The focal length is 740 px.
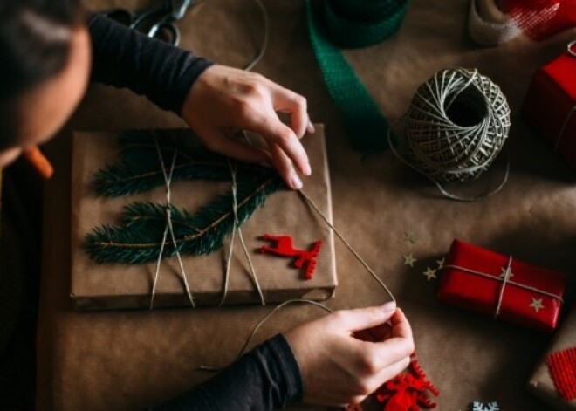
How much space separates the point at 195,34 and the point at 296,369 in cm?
47

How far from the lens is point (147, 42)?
33.3 inches

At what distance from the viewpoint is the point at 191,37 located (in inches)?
38.2

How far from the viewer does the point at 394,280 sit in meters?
0.85

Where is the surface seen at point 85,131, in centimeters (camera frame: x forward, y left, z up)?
(87, 24, 9)

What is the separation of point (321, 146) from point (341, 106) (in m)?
0.10

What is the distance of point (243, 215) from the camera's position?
2.65 feet

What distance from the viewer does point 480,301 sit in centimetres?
80

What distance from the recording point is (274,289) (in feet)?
2.60

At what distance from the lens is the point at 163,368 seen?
2.59 feet

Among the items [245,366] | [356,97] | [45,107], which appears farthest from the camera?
[356,97]

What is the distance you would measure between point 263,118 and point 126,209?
0.59 ft

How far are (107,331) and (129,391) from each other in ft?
0.23

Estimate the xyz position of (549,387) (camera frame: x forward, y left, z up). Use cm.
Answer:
(76, -27, -19)

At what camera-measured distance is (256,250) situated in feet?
2.63

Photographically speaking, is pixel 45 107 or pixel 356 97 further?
pixel 356 97

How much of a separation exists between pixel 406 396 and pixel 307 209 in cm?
23

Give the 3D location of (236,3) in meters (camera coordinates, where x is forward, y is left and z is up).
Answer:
(0.99, 0.07, 0.27)

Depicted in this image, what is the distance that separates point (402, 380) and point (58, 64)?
0.51 m

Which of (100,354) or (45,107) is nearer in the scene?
(45,107)

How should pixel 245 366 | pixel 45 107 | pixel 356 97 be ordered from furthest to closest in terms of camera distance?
1. pixel 356 97
2. pixel 245 366
3. pixel 45 107

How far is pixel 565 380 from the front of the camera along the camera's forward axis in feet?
2.49
